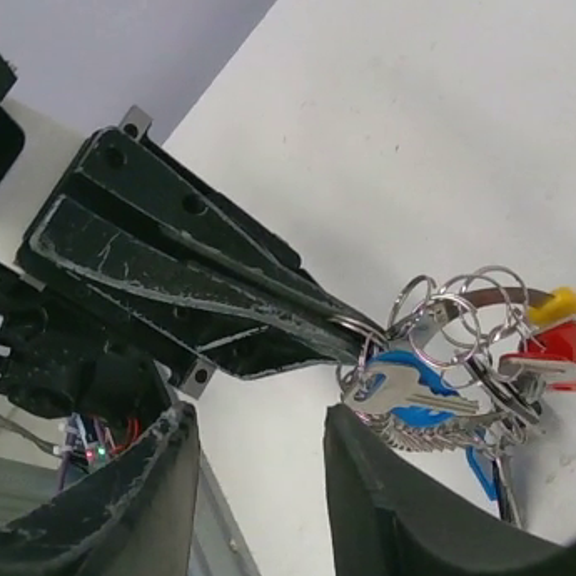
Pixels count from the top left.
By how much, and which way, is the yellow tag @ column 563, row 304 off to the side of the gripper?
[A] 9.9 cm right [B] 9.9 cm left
A
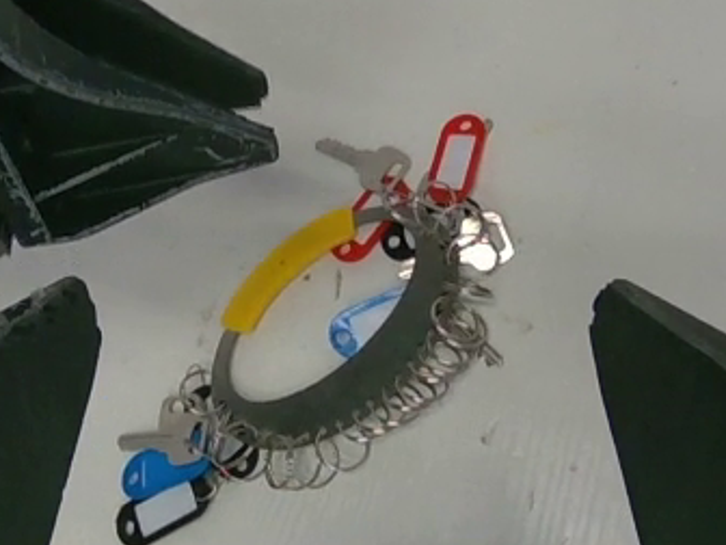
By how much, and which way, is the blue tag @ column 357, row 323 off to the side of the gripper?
0.3 cm right.
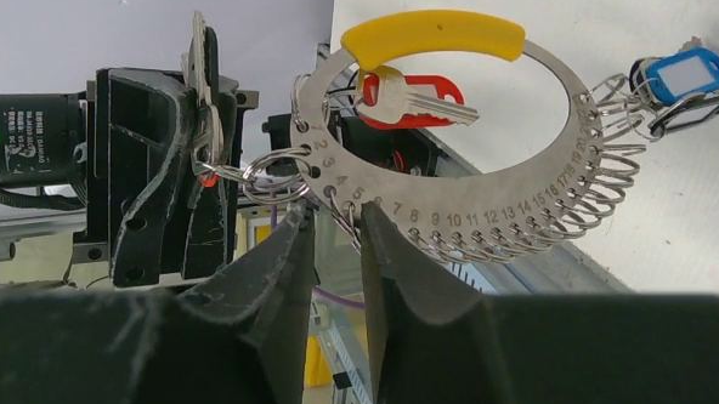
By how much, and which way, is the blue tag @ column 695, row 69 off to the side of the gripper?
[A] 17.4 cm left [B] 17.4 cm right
B
